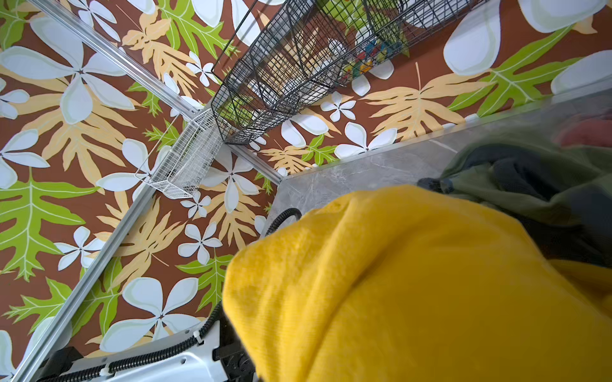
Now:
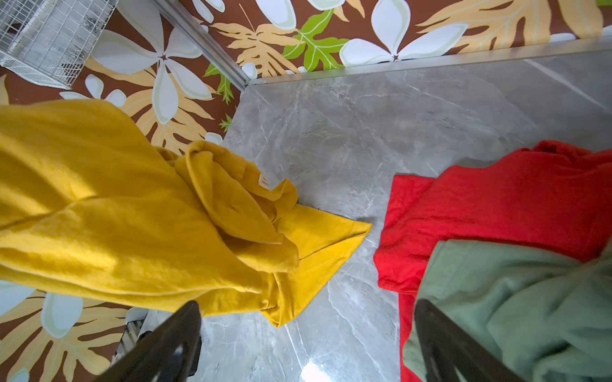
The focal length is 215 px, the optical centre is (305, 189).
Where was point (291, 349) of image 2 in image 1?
hidden
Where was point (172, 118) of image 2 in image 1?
[235, 209]
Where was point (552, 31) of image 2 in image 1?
[441, 124]
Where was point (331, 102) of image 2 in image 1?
[333, 181]
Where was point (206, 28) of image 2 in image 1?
[255, 153]
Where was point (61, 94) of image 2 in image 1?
[181, 202]
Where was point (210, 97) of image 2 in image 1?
[258, 192]
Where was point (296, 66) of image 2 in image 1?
[311, 164]
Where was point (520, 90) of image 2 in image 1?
[429, 156]
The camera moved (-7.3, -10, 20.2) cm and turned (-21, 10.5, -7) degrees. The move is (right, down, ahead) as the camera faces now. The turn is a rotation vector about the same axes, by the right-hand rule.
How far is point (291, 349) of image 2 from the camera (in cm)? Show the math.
Same point in image 1: hidden, so can't triangulate
Depth ≈ 33.7 cm
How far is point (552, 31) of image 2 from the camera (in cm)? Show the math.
Same point in image 1: (441, 124)
Lens distortion: small, but non-square pixels can throw off triangulation
Depth ≈ 29.4 cm
